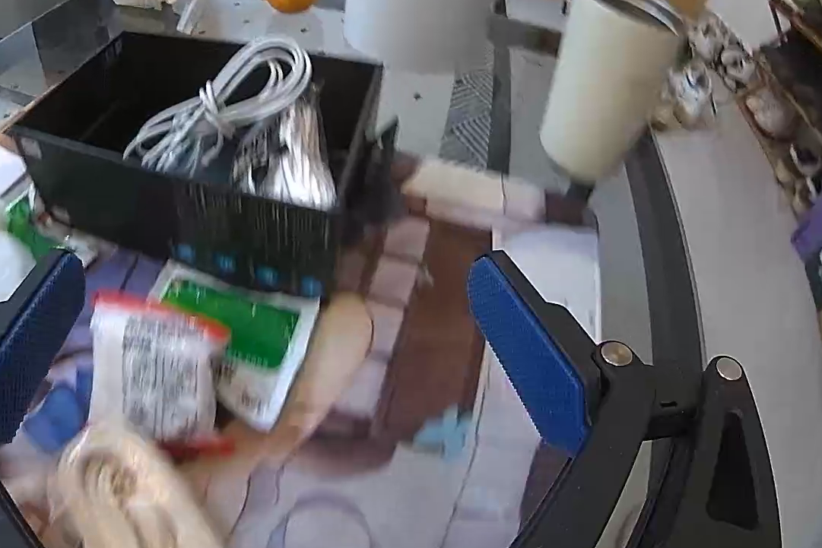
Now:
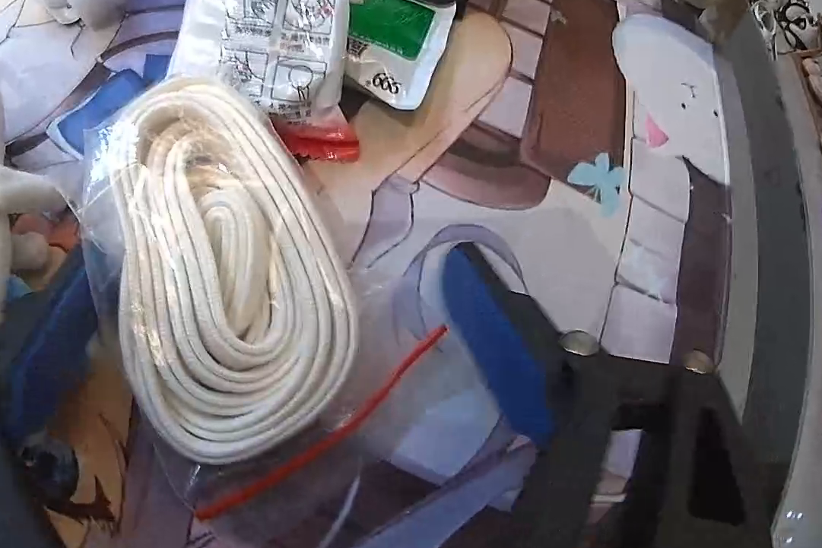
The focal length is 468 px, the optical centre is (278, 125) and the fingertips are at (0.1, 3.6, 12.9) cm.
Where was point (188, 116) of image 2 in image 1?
[108, 455]
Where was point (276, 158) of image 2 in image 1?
[166, 486]
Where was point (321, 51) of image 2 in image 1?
[191, 401]
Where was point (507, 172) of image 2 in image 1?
[359, 445]
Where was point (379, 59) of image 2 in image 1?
[245, 381]
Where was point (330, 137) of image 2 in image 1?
[211, 445]
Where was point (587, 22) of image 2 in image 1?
[455, 271]
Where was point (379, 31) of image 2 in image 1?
[249, 348]
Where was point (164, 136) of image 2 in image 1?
[95, 462]
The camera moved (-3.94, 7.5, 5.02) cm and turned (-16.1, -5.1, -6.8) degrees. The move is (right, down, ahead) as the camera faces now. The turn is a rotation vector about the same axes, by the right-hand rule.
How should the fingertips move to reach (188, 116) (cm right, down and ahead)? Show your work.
Same point in image 1: (108, 455)
Lens distortion: too large to triangulate
Depth ≈ 11.3 cm
Right of the camera = (x - centre x) × depth / focal length = (188 - 278) × 11.3 / 468 = -2.2 cm
Down from the camera = (y - centre y) × depth / focal length = (116 - 125) × 11.3 / 468 = -0.2 cm
Offset = (right, down, depth) - fingertips = (-2.2, -0.2, 11.3) - (0.1, 3.6, 12.9) = (-2.3, -3.8, -1.6) cm
If I closed now, would that point be between the fingertips? no
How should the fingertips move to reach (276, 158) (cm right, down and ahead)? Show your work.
Same point in image 1: (166, 486)
Lens distortion: too large to triangulate
Depth ≈ 11.0 cm
Right of the camera = (x - centre x) × depth / focal length = (276 - 278) × 11.0 / 468 = 0.0 cm
Down from the camera = (y - centre y) × depth / focal length = (158 - 125) × 11.0 / 468 = 0.8 cm
Offset = (right, down, depth) - fingertips = (0.0, 0.8, 11.0) - (0.1, 3.6, 12.9) = (-0.1, -2.8, -1.9) cm
If I closed now, would that point be between the fingertips? no
